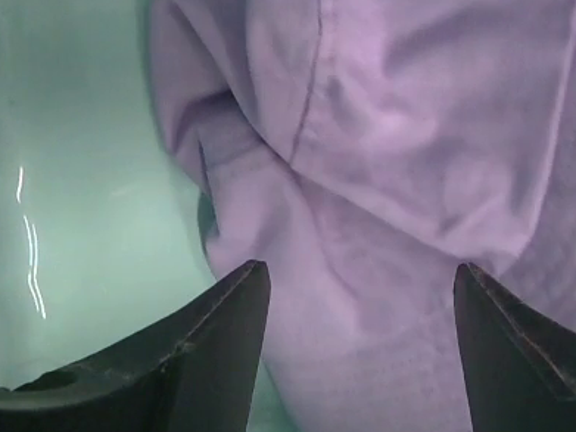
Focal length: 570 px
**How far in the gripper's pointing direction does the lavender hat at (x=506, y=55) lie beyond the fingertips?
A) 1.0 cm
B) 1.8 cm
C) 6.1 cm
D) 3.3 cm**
C

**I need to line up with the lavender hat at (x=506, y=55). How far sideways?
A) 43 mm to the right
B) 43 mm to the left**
A

